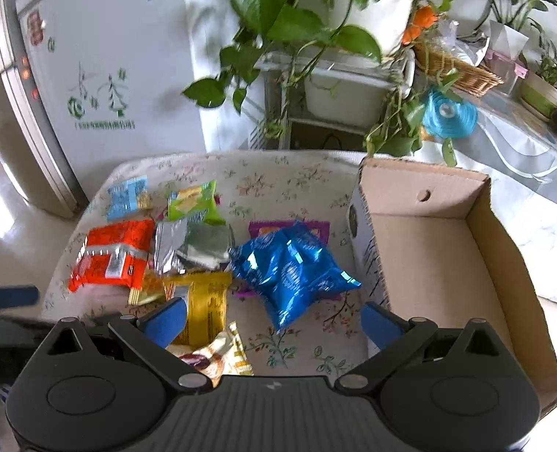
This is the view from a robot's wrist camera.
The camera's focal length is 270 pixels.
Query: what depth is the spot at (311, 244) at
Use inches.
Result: roughly 7.9 inches
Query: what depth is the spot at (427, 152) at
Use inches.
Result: roughly 16.8 inches
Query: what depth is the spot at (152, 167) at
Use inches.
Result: roughly 16.4 inches
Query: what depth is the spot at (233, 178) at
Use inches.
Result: roughly 15.3 inches
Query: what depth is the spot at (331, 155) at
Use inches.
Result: roughly 17.2 inches
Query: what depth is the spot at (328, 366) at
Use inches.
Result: roughly 8.3 inches
